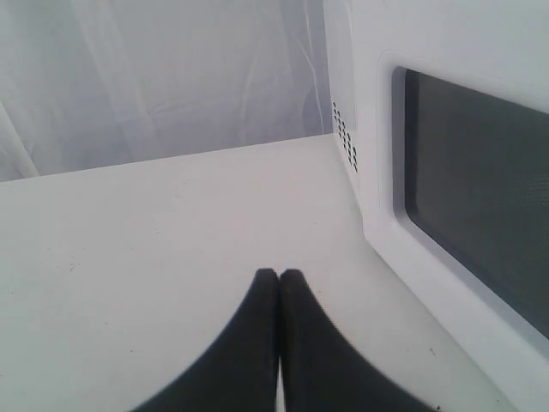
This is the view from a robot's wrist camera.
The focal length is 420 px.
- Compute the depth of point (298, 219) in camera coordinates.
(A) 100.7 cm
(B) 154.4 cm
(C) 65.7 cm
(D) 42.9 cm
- D
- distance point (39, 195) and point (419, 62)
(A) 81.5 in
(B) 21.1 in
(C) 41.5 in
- B
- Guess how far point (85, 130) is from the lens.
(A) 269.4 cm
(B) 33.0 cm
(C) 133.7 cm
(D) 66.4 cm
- D
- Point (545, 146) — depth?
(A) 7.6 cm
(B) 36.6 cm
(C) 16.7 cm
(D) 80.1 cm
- C
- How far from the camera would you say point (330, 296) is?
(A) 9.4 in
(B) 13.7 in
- B
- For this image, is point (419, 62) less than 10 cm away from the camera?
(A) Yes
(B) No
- B
